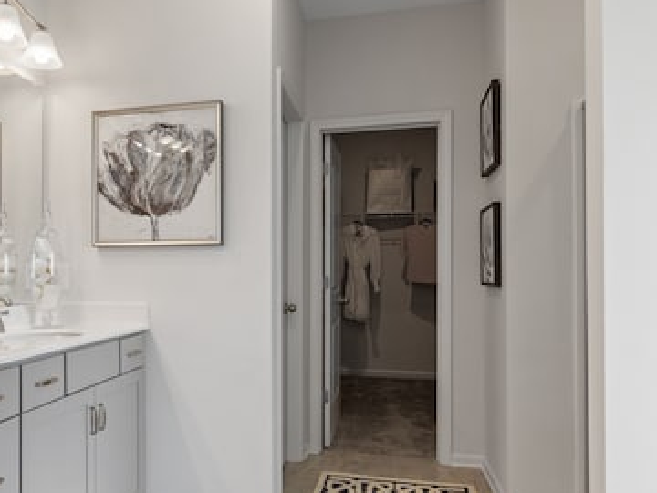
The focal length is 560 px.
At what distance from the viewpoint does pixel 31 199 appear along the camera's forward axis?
252 centimetres

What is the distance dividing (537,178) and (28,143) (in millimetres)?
2446

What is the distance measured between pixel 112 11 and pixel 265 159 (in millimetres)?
1092

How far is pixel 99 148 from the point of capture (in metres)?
2.57

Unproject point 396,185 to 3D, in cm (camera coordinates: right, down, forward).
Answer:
(65, -61, 590)

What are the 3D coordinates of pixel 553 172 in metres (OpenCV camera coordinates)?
(1.03, -0.34, 2.90)

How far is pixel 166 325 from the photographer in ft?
8.35

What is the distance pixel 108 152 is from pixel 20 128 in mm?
435

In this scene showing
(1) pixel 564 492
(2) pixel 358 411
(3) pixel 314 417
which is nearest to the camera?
(1) pixel 564 492

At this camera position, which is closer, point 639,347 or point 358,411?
point 639,347

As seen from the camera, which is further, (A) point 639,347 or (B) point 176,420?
(B) point 176,420

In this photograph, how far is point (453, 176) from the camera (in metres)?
3.57

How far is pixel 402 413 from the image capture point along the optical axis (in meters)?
4.65

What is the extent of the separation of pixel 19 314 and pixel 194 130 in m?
1.21

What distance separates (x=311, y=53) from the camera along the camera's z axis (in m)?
3.74

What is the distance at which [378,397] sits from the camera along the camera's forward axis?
5.20 metres

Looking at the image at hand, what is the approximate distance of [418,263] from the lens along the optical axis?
19.3ft

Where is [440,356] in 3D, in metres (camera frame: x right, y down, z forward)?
(0.65, 0.67, 3.53)

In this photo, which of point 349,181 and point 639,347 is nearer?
point 639,347

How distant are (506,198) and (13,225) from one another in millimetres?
2355

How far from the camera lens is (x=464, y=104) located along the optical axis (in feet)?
11.8

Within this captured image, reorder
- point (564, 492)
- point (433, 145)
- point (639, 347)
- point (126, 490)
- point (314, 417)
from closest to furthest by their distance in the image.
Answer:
1. point (639, 347)
2. point (126, 490)
3. point (564, 492)
4. point (314, 417)
5. point (433, 145)

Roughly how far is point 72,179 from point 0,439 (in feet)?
4.75
